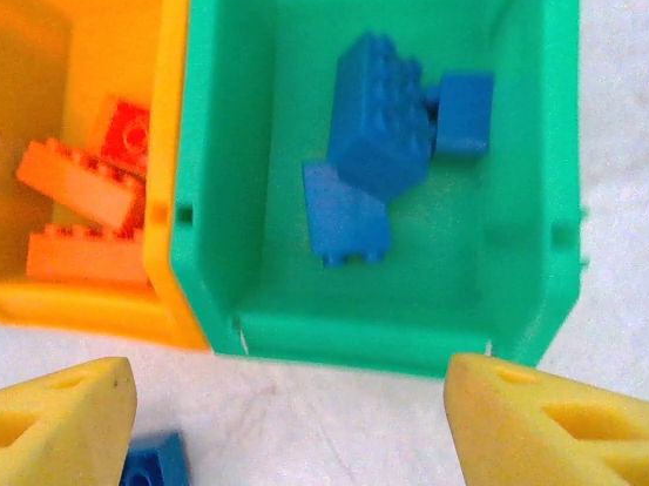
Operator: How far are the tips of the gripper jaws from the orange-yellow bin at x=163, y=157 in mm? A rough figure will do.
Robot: 90 mm
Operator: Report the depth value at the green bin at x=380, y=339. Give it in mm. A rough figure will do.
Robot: 166 mm
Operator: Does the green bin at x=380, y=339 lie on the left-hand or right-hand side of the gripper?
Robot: right
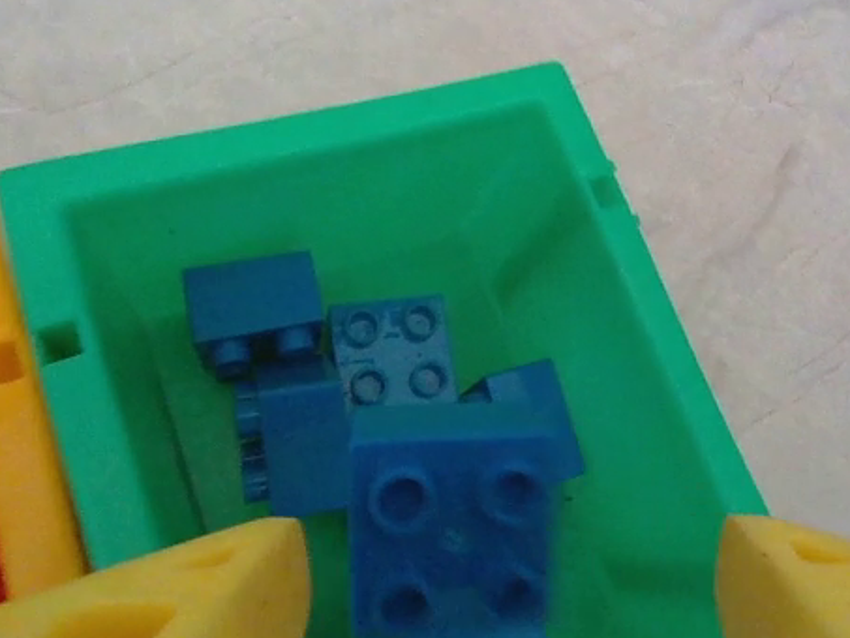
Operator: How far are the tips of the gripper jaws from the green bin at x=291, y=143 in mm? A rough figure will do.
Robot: 95 mm
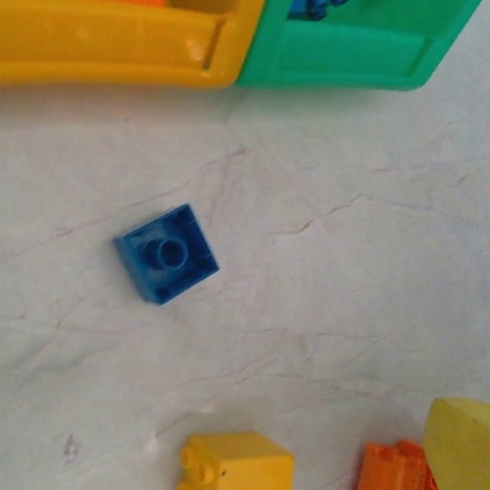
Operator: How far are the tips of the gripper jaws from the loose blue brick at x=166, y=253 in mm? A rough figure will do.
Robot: 102 mm
